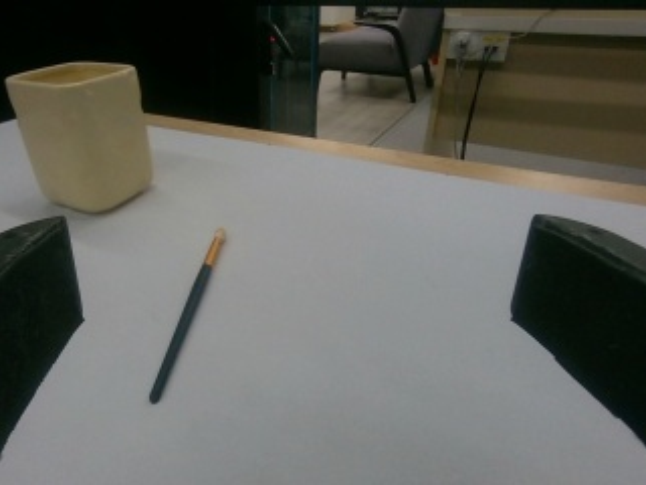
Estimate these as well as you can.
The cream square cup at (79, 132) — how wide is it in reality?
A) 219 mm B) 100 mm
B)
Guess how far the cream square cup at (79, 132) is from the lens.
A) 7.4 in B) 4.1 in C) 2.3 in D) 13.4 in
D)
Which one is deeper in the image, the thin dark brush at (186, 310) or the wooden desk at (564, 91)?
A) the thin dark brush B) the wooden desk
B)
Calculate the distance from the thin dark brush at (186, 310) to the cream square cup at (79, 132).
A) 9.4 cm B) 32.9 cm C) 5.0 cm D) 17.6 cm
D)
